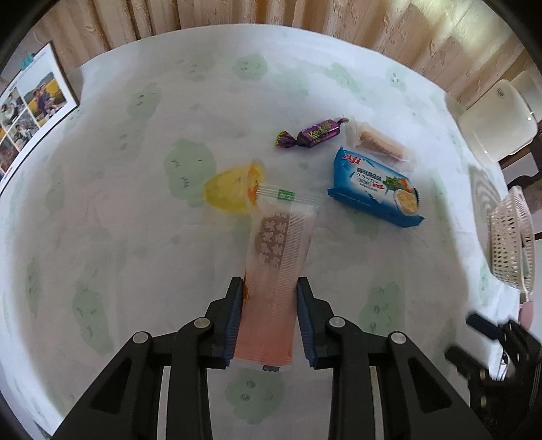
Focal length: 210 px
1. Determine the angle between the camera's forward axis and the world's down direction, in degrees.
17 deg
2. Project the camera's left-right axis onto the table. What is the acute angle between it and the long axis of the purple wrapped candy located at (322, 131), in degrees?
24 deg
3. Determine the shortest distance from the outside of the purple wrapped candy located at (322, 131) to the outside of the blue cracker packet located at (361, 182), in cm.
1.9 cm
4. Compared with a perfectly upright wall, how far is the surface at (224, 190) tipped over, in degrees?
53 deg
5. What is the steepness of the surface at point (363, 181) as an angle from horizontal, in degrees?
6 deg
